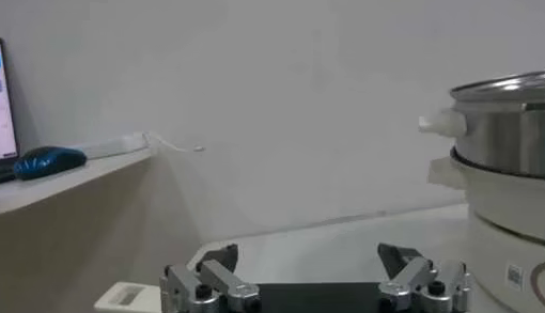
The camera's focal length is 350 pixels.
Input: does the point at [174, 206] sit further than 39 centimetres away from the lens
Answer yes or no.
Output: Yes.
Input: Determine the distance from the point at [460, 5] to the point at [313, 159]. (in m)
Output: Around 0.360 metres.
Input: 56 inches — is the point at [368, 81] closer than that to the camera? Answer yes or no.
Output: Yes.
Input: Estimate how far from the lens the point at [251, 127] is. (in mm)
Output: Around 658 millimetres.
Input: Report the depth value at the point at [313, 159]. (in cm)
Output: Around 65.6 centimetres.
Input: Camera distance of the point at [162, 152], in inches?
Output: Around 27.1 inches.
